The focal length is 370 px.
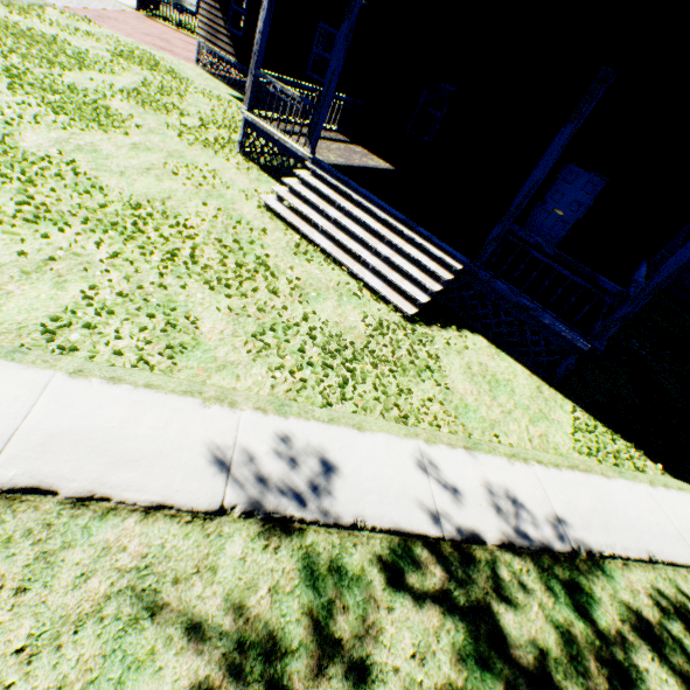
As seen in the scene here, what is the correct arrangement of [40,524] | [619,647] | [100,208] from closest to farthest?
[40,524] < [619,647] < [100,208]

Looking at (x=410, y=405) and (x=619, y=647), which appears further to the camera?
(x=410, y=405)

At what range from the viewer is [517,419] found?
19.9ft

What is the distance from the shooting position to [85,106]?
882 centimetres

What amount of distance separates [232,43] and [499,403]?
18.4 meters

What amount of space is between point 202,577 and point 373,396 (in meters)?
2.97

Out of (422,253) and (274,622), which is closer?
(274,622)

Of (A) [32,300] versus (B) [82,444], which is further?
(A) [32,300]

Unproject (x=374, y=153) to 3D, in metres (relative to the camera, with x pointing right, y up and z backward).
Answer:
(0.98, 6.49, -12.62)

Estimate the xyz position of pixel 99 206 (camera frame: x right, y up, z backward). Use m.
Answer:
(-3.98, 2.26, -5.97)

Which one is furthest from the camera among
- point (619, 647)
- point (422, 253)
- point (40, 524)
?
point (422, 253)

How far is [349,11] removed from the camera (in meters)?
7.49

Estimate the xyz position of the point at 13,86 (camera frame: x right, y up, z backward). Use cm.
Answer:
(-721, 562, -793)

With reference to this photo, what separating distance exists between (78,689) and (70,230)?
17.8 ft

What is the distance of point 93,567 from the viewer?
2600 millimetres

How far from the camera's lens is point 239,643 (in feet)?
8.57

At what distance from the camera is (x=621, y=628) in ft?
12.7

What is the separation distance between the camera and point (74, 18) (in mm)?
15338

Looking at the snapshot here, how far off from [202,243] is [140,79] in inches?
408

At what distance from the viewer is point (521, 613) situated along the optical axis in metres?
3.57

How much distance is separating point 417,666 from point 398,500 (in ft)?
4.44

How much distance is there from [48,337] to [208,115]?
11.4 metres

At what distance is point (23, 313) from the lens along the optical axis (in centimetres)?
401
